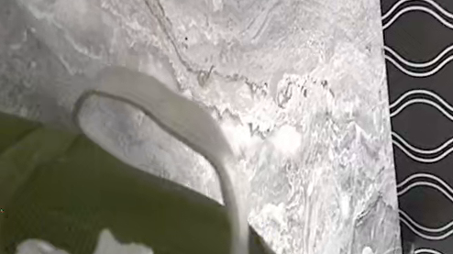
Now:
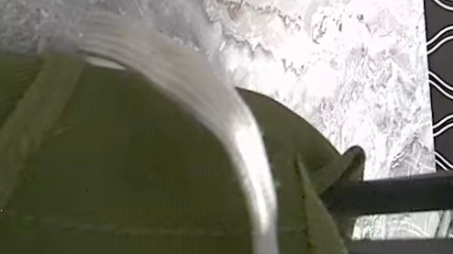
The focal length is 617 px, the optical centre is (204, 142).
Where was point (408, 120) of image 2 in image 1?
[372, 179]
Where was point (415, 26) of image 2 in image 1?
[378, 90]
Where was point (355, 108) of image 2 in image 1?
[319, 169]
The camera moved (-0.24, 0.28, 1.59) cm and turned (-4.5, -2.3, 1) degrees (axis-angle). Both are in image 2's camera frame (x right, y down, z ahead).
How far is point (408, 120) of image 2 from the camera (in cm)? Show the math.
In image 1: (372, 179)
Lens distortion: small
Without the rotation = (372, 179) rotated by (4.5, 2.3, -1) degrees = (399, 127)
Shift in x = 399 - 408 = -9 px, too small to triangulate
Estimated depth ≈ 45.6 cm
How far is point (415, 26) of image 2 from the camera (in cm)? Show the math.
In image 1: (378, 90)
Lens distortion: small, but non-square pixels can throw off triangulation
Estimated depth ≈ 45.8 cm
